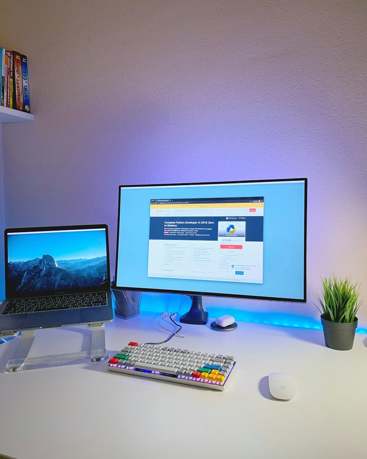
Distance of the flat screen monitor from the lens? around 1.75 m
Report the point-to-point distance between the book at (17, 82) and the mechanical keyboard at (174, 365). around 1.34 m
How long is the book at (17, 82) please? around 0.23 m
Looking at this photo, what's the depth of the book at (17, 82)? around 2.14 m
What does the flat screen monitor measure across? around 0.61 m
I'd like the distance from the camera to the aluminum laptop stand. around 1.53 m
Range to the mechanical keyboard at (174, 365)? around 1.43 m
